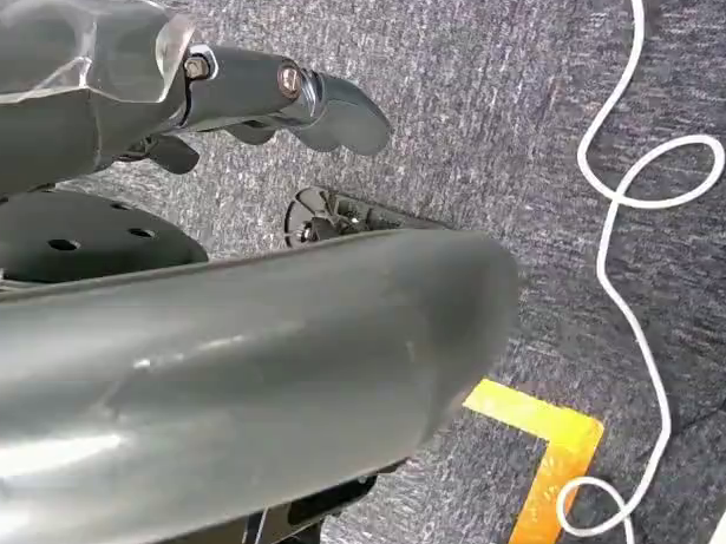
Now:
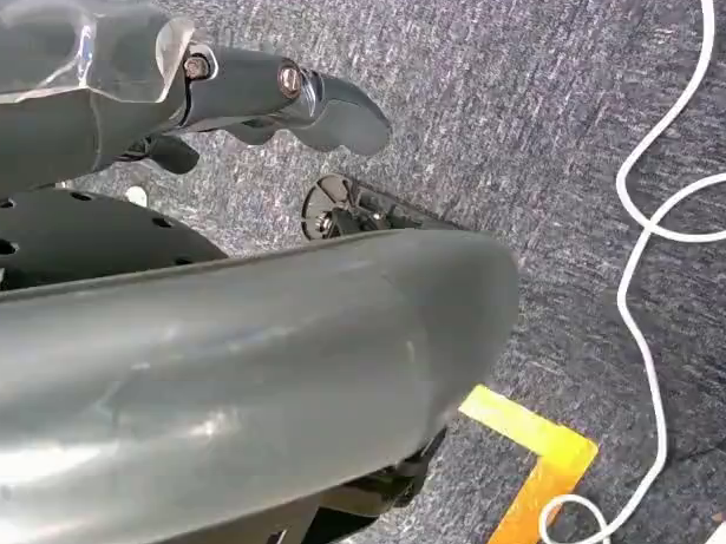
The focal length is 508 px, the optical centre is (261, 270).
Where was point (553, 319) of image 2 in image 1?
[539, 301]
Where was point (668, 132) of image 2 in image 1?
[619, 107]
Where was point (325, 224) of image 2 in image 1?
[306, 235]
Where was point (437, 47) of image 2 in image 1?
[392, 55]
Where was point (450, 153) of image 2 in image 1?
[418, 153]
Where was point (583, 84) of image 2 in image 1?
[533, 72]
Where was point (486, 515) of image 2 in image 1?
[505, 510]
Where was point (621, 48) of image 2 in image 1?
[562, 35]
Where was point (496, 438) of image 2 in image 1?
[503, 429]
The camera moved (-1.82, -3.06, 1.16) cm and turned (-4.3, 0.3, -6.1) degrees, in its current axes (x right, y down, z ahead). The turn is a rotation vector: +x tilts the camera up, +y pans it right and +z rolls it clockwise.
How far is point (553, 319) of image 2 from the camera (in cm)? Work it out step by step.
Same point in image 1: (539, 301)
Lens distortion: small
Without the rotation = (539, 301) rotated by (4.3, -0.3, 6.1) degrees = (532, 292)
Shift in y = 292 - 319 = -27 px
Pixels from centre = 292 - 270 = 22 px
Depth = (focal length · move down - pixels from centre · move ahead) / shift = (508 · (-3.06) - 22 · 1.16) / (-27) = (-1554.48 - 25.52) / (-27) = -1580 / (-27) = 58.5 cm
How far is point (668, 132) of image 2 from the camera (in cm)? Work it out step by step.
Same point in image 1: (619, 107)
Lens distortion: small
Without the rotation = (619, 107) rotated by (4.3, -0.3, 6.1) degrees = (641, 105)
Shift in x = 641 - 668 = -27 px
Pixels from centre = 641 - 261 = 380 px
Depth = (focal length · move right - pixels from centre · move ahead) / shift = (508 · (-1.82) - 380 · 1.16) / (-27) = (-924.56 - 440.8) / (-27) = -1365.36 / (-27) = 50.6 cm
